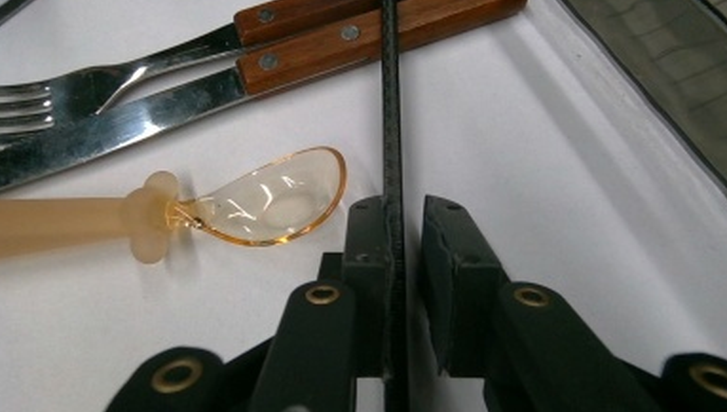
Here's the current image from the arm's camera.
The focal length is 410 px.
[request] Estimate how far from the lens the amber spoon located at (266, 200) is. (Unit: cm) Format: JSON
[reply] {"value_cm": 11.9}
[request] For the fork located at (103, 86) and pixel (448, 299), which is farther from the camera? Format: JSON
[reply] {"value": "fork located at (103, 86)"}
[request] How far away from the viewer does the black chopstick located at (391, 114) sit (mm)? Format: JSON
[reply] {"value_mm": 117}
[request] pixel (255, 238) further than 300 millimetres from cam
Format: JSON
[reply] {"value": false}
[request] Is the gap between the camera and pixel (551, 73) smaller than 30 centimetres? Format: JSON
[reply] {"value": true}
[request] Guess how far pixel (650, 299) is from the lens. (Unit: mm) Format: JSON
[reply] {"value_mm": 105}
